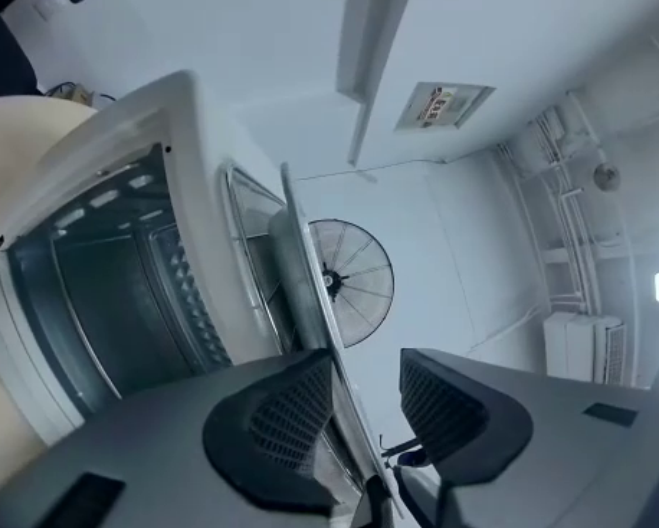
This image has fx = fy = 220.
Please report the distance between the lens and the point at (541, 226). Use metres.
1.49 meters.
Would the point at (358, 248) be farther from the viewpoint than the point at (500, 344)?
No.
Which sits closer to the camera, the point at (556, 151) or the point at (554, 348), in this frame?
The point at (556, 151).
Which is closest to the camera between the point at (507, 209) and the point at (265, 114)?
The point at (265, 114).
Please estimate how far the point at (265, 114) lies from the point at (556, 151). Use metres.
2.22 meters.
